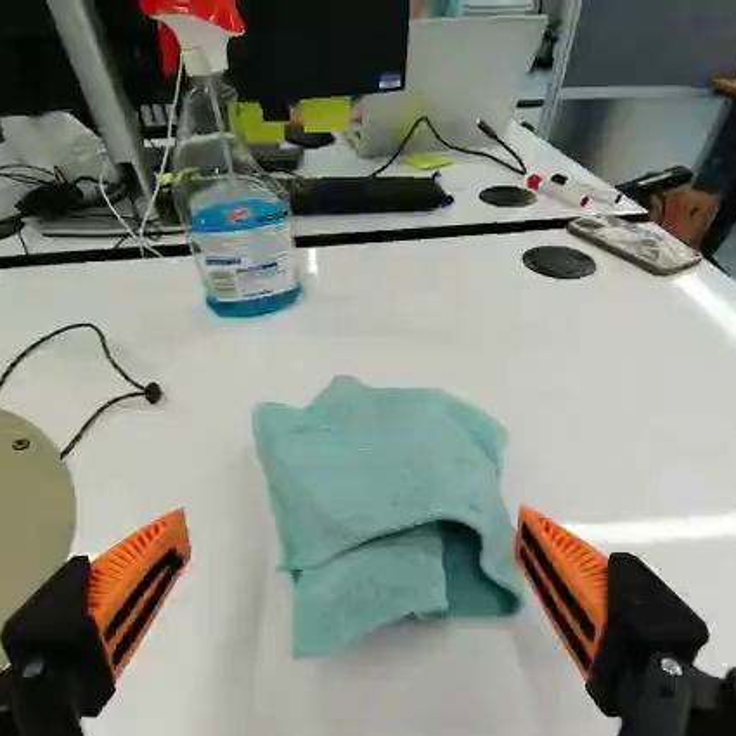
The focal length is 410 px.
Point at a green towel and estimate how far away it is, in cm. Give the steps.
Location: (392, 482)
Opposite edges: (276, 526), (500, 485)
Span in pixels = sqrt((500 - 276)^2 + (526 - 485)^2) = 228 px
True span ≈ 12.9 cm
Depth = focal length * true span / span in pixels = 410 * 12.9 / 228 = 23.2 cm
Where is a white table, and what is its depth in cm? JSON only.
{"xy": [606, 381], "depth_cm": 37.9}
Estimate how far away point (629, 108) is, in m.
1.920
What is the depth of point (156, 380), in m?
0.393
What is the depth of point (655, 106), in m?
1.868
